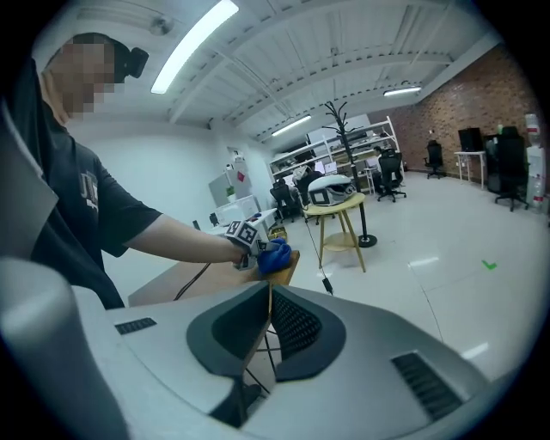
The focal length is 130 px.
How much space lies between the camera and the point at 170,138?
1.578 meters

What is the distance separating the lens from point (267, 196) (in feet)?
12.538

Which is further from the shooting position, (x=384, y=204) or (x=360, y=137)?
(x=360, y=137)

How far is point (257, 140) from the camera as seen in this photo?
405.9 cm

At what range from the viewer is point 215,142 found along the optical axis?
93.57 inches

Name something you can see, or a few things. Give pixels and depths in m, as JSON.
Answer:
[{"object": "cloth", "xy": [277, 256], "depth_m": 0.435}]

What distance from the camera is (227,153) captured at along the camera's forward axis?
7.789 ft

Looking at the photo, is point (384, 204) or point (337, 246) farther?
point (384, 204)

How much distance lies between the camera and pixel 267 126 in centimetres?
359.0

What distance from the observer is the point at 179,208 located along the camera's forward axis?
163.9 centimetres

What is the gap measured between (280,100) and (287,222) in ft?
9.342

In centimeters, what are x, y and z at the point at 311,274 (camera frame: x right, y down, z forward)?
(42.9, 63.3, 136.0)

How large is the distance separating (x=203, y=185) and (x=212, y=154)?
0.757 meters

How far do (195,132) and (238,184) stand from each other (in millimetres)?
1424

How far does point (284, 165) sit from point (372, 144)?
2.908m

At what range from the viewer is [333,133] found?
4161 mm

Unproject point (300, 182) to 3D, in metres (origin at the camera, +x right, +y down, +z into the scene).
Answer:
(0.557, -0.729, 2.590)

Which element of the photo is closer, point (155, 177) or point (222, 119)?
point (155, 177)
